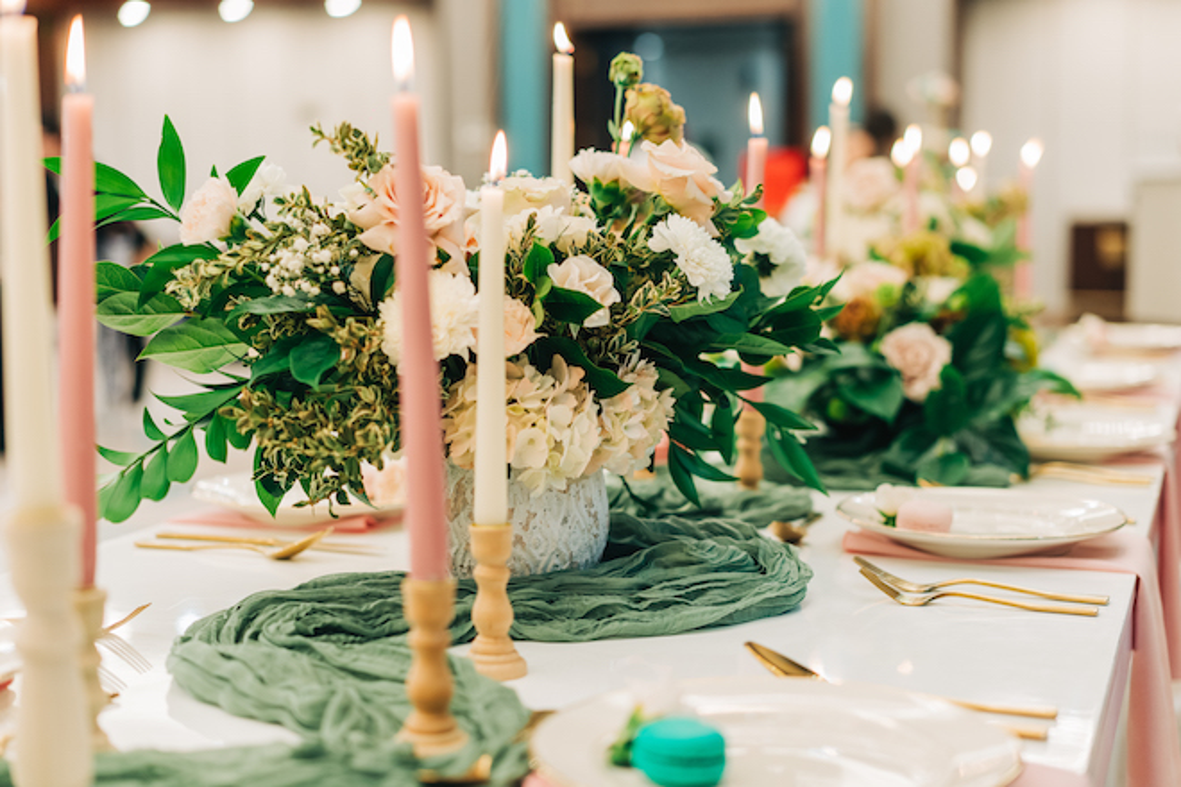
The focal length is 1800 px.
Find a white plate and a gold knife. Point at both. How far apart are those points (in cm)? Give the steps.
White plate: pixel (995, 523), depth ≈ 160.0 cm
Gold knife: pixel (800, 671), depth ≈ 119.4 cm
Difference across the image ≈ 23.1 cm
Depth difference = 160.0 - 119.4 = 40.6 cm
Straight-line distance = √(difference across the image² + depth difference²) = √(23.1² + 40.6²) = 46.7 cm
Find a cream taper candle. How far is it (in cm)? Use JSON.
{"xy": [491, 353], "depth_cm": 111.5}
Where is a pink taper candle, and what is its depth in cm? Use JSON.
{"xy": [79, 296], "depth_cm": 102.5}
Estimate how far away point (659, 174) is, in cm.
137.0
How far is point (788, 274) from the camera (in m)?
1.485
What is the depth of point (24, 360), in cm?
93.0
